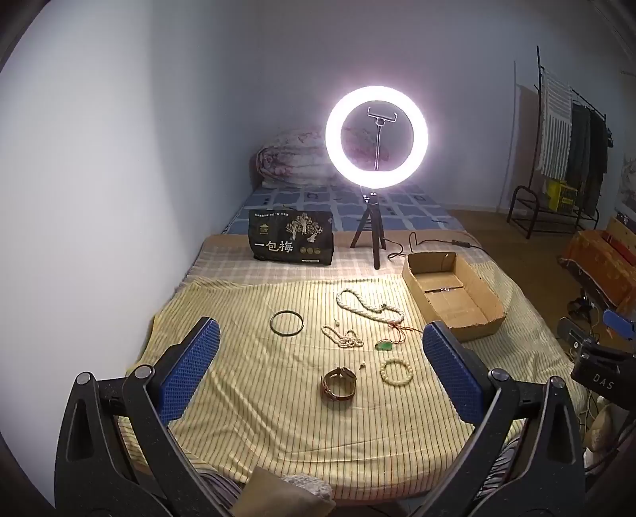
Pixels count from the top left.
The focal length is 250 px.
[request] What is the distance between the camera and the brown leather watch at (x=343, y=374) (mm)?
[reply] approximately 382 mm
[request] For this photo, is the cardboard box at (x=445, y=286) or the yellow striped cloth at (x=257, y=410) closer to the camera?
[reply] the yellow striped cloth
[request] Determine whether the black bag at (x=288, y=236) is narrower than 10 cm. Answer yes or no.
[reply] no
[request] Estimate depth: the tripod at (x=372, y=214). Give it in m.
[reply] approximately 0.650 m
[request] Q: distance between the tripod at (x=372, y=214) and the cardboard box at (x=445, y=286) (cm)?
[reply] approximately 27.4 cm
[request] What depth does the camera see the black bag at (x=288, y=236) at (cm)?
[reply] approximately 66.6 cm
